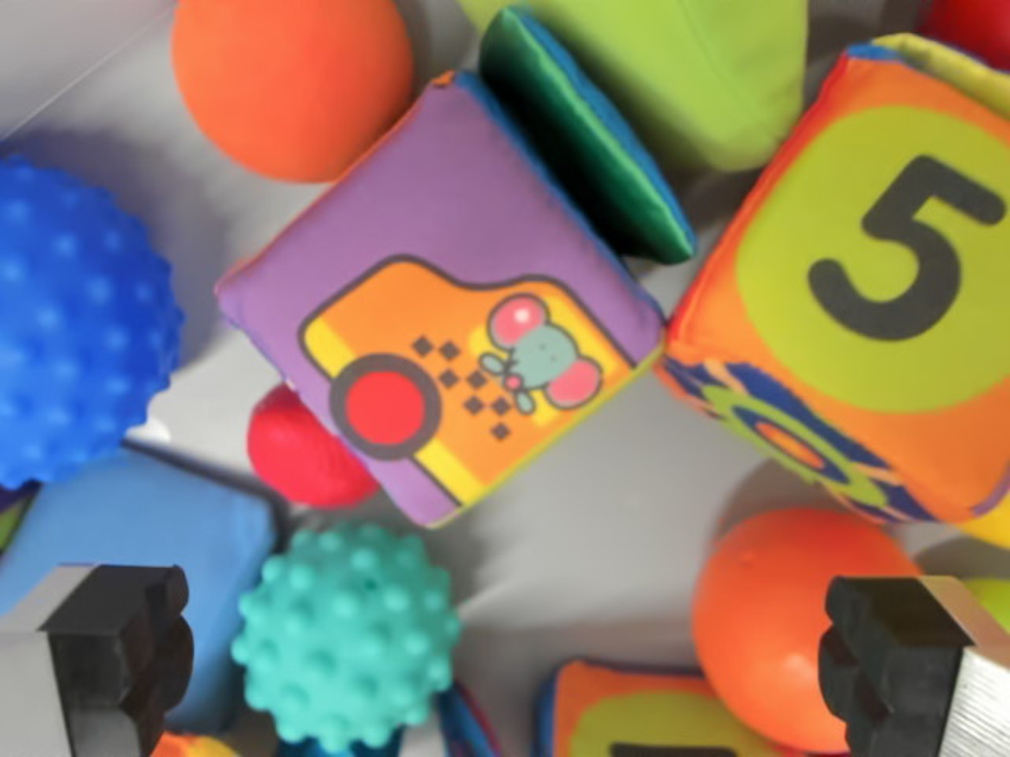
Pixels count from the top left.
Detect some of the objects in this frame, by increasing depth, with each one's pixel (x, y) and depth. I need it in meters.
1. orange number cube: [851, 322], 0.163 m
2. purple fabric cube: [444, 309], 0.174 m
3. orange ball: [297, 90], 0.189 m
4. blue spiky ball: [90, 317], 0.196 m
5. orange ball: [759, 617], 0.227 m
6. teal spiky ball: [349, 634], 0.227 m
7. red ball: [288, 447], 0.232 m
8. blue fabric cube: [130, 507], 0.256 m

